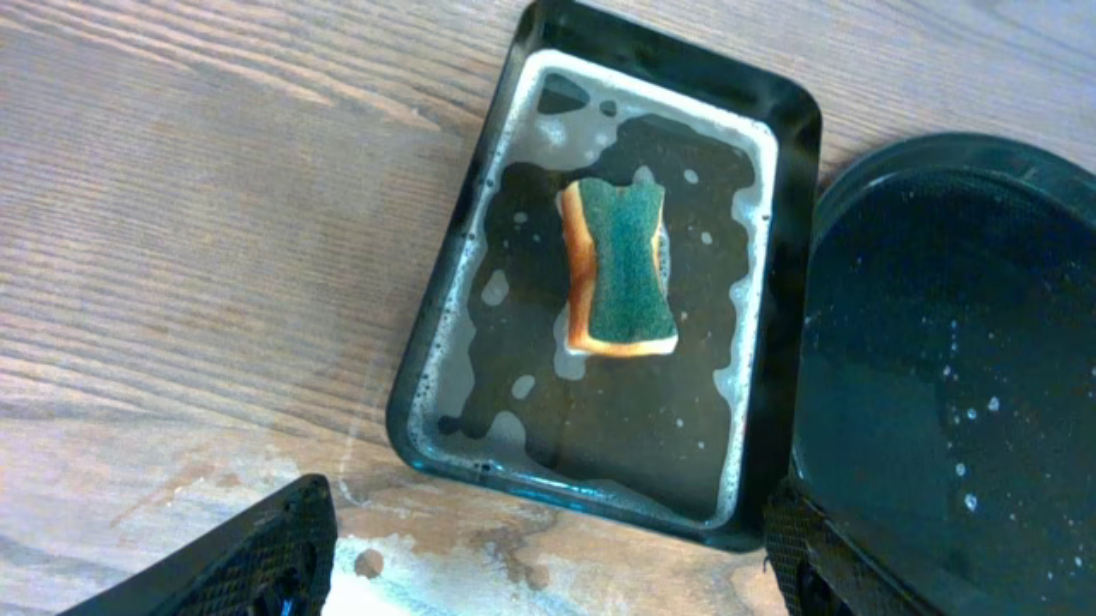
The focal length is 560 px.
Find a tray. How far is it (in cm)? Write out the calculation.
Location: (641, 442)
Edges: (452, 220), (798, 340)
Apparent span = √((798 - 452)² + (340 - 220)²) = 366 px
Real span ≈ 19.6 cm
Distance = focal length × real span / apparent span = 560 × 19.6 / 366 = 30.0 cm
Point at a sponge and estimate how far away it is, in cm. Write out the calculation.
Location: (622, 319)
Edges: (616, 187), (623, 357)
Apparent span = √((623 - 616)² + (357 - 187)²) = 170 px
Real span ≈ 9.0 cm
Distance = focal length × real span / apparent span = 560 × 9.0 / 170 = 29.6 cm
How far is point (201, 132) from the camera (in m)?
0.29
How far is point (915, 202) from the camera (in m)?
0.37
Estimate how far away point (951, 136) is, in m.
0.37
